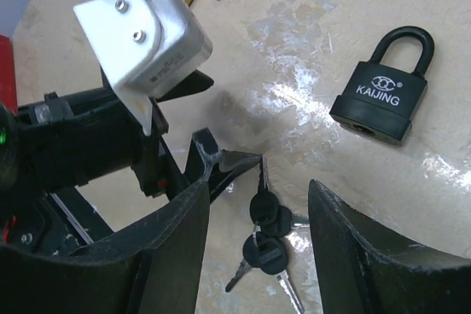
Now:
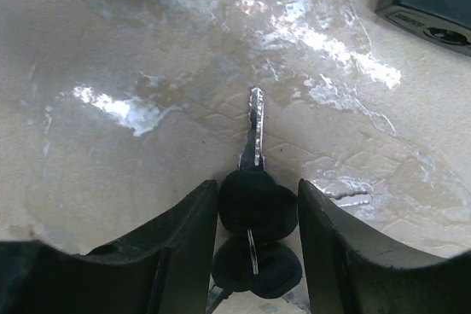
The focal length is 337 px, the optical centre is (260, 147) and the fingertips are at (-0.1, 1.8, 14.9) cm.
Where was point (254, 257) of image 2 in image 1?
[257, 241]
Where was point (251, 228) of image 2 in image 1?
[259, 223]
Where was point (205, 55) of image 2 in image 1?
[263, 138]
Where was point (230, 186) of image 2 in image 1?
[253, 200]
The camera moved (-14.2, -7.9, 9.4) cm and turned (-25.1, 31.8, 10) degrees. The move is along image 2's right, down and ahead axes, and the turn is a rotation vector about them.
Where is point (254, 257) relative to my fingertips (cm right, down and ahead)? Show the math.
Match in image 1: (257, 241)
Lens distortion: small
With the camera's turn undone = (257, 241) rotated by (25.1, -31.8, -10) degrees = (54, 108)
Disparity in x = 54 - 254 = -200 px
Pixels from centre = 54 - 260 = -206 px
Depth = (focal length * move right - pixels from centre * move ahead) / disparity = (337 * (-14.2) - (-206) * 9.4) / (-200) = (-4785.4 - (-1936.4)) / (-200) = -2849 / (-200) = 14.2 cm
Right of the camera = (x - centre x) * depth / focal length = (254 - 260) * 14.2 / 337 = -0.3 cm
Down from the camera = (y - centre y) * depth / focal length = (257 - 147) * 14.2 / 337 = 4.6 cm
From the fingertips = (right, down, depth) - fingertips = (-0.3, 4.6, 14.2) - (-0.1, 1.8, 14.9) = (-0.2, 2.8, -0.7) cm
Is that point where the fingertips would close? maybe
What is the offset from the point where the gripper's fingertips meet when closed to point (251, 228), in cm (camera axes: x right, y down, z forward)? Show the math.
Match in image 1: (259, 223)
Lens distortion: small
With the camera's turn undone = (259, 223) rotated by (25.1, -31.8, -10) degrees = (50, 88)
Disparity in x = 50 - 251 = -201 px
Pixels from centre = 50 - 260 = -210 px
Depth = (focal length * move right - pixels from centre * move ahead) / disparity = (337 * (-14.2) - (-210) * 9.4) / (-201) = (-4785.4 - (-1974)) / (-201) = -2811.4 / (-201) = 14.0 cm
Right of the camera = (x - centre x) * depth / focal length = (251 - 260) * 14.0 / 337 = -0.4 cm
Down from the camera = (y - centre y) * depth / focal length = (228 - 147) * 14.0 / 337 = 3.4 cm
From the fingertips = (right, down, depth) - fingertips = (-0.4, 3.4, 14.0) - (-0.1, 1.8, 14.9) = (-0.3, 1.6, -0.9) cm
Is that point where the fingertips would close? yes
